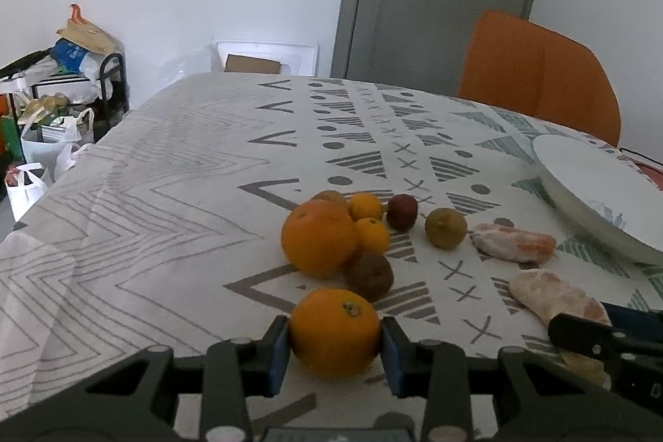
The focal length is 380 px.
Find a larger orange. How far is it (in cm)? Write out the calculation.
Pixel: (320, 237)
Endpoints: (302, 204), (336, 273)
Size in the image = sqrt((336 - 302)**2 + (273 - 204)**2) = 77 px
True size ~ 4.1 cm
Depth = focal length * true size / size in the image = 380 * 4.1 / 77 = 20.2 cm
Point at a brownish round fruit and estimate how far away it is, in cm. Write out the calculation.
Pixel: (447, 227)
Endpoints: (426, 218), (464, 237)
Size in the image = sqrt((464 - 426)**2 + (237 - 218)**2) = 42 px
True size ~ 2.8 cm
Depth = focal length * true size / size in the image = 380 * 2.8 / 42 = 25.3 cm
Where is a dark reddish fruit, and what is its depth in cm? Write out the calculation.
Pixel: (370, 278)
Endpoints: (353, 259), (387, 293)
Size in the image = sqrt((387 - 353)**2 + (293 - 259)**2) = 48 px
True size ~ 2.5 cm
Depth = focal length * true size / size in the image = 380 * 2.5 / 48 = 19.8 cm
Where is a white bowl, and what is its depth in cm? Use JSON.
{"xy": [600, 191], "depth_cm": 34.9}
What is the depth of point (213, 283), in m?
0.192
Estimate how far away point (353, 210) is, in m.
0.241
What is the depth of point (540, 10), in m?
1.336
